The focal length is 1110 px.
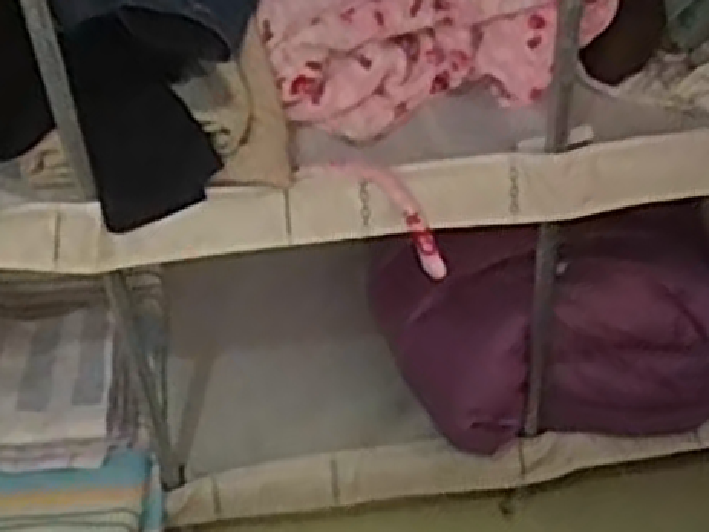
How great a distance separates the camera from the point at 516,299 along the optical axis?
113.9 cm

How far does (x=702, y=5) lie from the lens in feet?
3.534

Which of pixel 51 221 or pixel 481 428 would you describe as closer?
pixel 51 221

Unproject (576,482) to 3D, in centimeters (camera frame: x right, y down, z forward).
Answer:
(26.0, 25.3, 130.2)

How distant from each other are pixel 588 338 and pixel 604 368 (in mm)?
43

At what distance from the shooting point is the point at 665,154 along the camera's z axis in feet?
3.181

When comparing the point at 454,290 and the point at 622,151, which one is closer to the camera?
the point at 622,151

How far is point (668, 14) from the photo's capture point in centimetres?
106.3

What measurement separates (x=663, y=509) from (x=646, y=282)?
0.333m

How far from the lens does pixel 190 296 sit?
1550 millimetres

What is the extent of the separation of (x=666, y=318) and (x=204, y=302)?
0.677 meters

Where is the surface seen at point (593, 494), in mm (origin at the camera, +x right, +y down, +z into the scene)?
(281, 268, 1308)

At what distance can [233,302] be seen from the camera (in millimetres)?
1531

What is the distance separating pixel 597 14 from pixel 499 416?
1.416 feet

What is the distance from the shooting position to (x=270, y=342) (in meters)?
1.427

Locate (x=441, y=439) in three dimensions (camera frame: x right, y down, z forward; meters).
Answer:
(0.094, 0.187, 1.201)

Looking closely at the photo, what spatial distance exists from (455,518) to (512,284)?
344 mm

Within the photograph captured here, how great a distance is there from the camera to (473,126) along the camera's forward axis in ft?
3.406

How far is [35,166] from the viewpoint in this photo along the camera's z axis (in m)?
0.977

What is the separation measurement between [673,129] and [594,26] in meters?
0.118

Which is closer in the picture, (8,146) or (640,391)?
(8,146)
